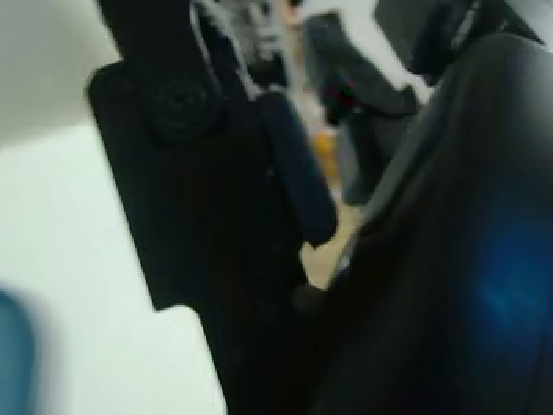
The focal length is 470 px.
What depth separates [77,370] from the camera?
1.181 ft

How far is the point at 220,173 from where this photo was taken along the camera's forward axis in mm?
72

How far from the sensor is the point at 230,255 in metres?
0.071

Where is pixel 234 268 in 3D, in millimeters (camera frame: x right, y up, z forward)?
(-6, -9, 71)

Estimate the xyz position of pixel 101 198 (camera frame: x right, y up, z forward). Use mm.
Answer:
(-157, 10, 453)

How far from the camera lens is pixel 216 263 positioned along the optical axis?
0.235 ft

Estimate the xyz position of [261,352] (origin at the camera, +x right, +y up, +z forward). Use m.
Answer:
(-0.002, -0.020, 0.071)

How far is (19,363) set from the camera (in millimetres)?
306

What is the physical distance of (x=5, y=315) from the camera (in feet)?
1.000

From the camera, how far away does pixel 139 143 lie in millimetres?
73

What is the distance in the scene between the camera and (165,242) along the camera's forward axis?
7.3 cm

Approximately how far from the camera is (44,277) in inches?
13.72

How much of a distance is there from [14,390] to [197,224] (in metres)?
0.280

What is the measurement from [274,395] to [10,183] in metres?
0.319
